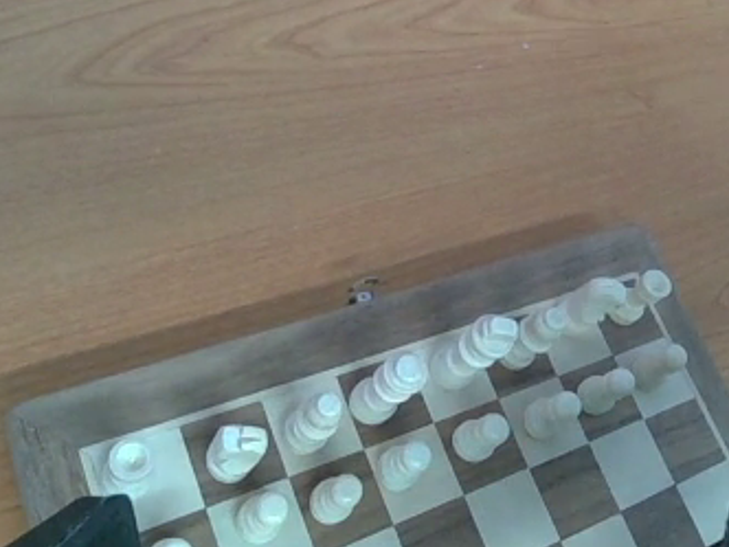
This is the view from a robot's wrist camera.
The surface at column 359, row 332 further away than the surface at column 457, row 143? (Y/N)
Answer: N
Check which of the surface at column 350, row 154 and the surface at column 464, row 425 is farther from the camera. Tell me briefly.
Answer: The more distant is the surface at column 350, row 154.
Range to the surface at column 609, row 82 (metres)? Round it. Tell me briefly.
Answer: It's roughly 0.47 m from the lens.
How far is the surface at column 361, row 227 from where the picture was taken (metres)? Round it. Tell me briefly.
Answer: 0.39 m, roughly.
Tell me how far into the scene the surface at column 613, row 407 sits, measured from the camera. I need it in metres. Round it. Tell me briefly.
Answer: Depth: 0.36 m.
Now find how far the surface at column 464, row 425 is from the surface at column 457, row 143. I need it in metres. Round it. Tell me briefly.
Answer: It's about 0.16 m.
